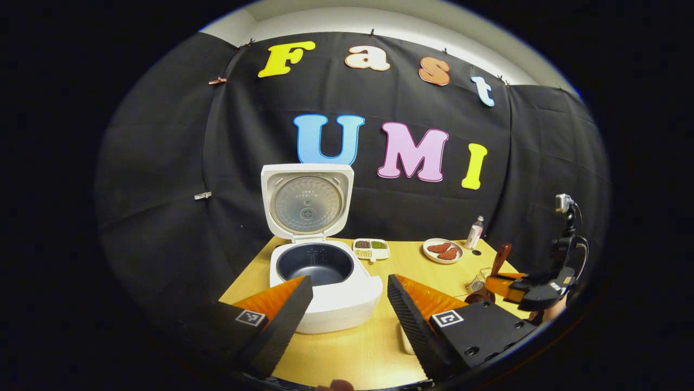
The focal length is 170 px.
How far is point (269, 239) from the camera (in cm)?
84.2
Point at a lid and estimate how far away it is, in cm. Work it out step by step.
Location: (307, 188)
Edges: (263, 202), (349, 202)
Apparent size = 349 - 263 = 86 px
Real size ≈ 23.5 cm
Distance = focal length * real size / apparent size = 170 * 23.5 / 86 = 46.5 cm
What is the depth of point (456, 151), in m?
0.73
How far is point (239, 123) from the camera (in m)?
0.66
